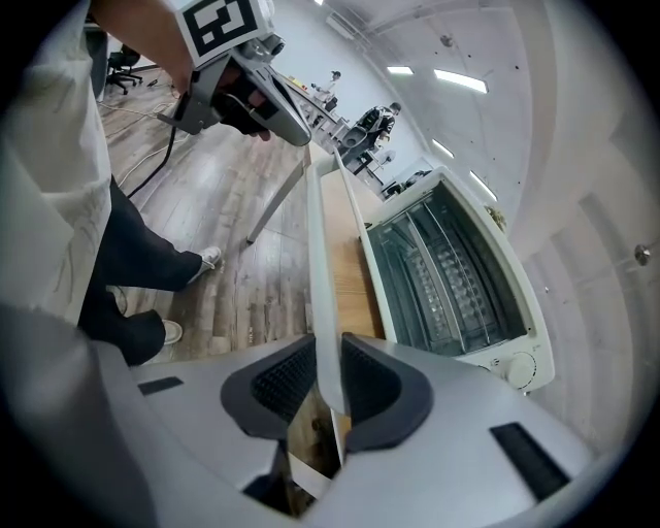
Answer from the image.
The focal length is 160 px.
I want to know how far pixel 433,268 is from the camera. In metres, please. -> Approx. 0.254 metres.
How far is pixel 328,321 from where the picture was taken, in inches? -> Approx. 4.4 inches.
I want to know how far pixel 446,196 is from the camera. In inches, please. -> Approx. 10.8 inches.
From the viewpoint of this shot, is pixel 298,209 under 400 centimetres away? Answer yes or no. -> Yes.
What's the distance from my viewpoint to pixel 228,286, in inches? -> Approx. 31.2 inches.
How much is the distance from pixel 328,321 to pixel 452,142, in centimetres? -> Approx. 631.0 centimetres.
